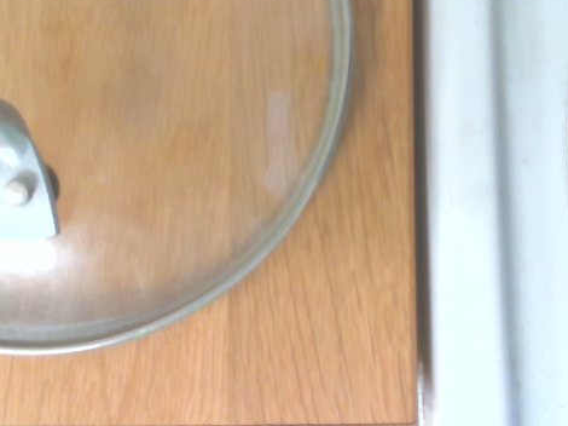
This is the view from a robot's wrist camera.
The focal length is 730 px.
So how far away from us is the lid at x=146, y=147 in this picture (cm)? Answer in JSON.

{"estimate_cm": 20}

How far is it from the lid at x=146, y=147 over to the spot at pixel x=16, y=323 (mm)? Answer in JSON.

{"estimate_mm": 60}

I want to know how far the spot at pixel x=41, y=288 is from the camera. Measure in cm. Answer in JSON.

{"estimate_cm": 20}

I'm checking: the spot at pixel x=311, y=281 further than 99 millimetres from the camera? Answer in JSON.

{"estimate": true}

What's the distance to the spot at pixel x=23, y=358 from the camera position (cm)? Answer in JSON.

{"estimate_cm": 20}

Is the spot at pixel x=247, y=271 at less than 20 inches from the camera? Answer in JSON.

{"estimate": true}

